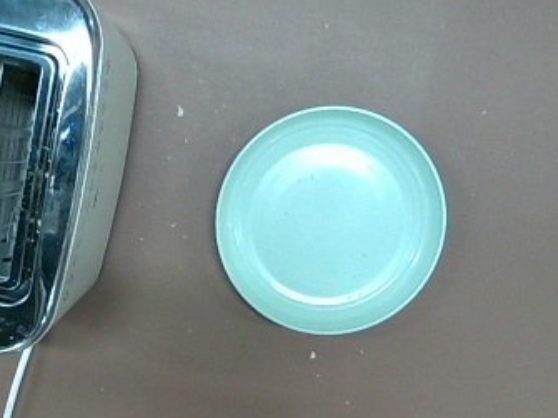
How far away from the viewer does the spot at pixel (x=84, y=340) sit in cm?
58.2
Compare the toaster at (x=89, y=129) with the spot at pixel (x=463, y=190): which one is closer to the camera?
toaster at (x=89, y=129)
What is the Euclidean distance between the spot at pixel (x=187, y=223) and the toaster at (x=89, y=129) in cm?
20.0
